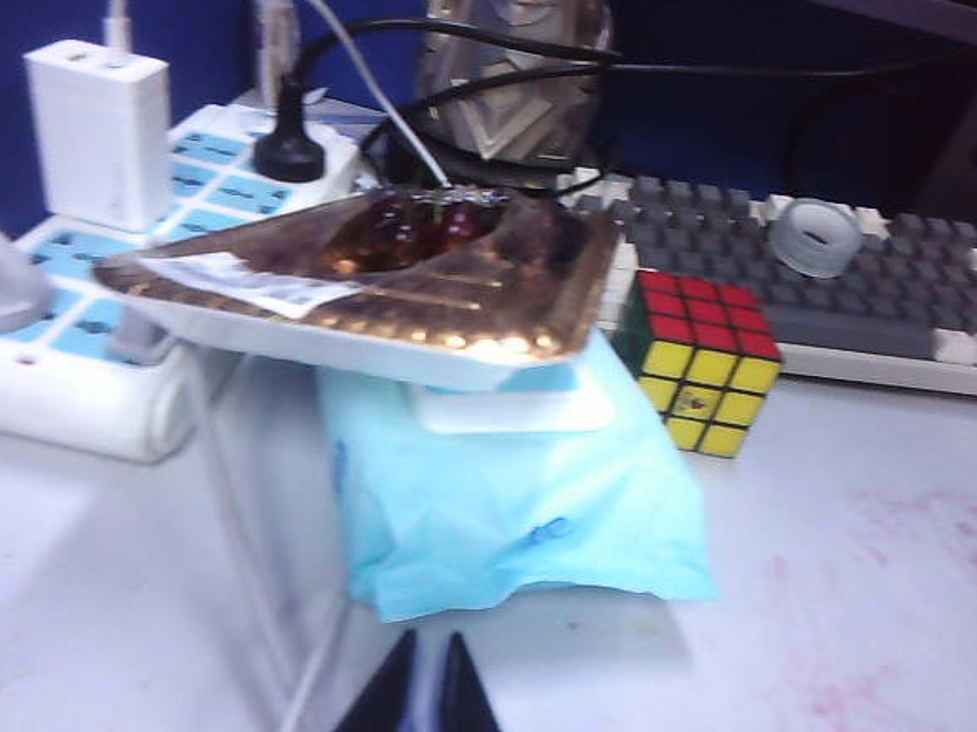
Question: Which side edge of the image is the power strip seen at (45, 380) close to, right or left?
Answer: left

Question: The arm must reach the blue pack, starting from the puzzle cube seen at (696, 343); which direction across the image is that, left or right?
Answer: left

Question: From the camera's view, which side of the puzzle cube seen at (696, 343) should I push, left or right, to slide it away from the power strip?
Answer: left

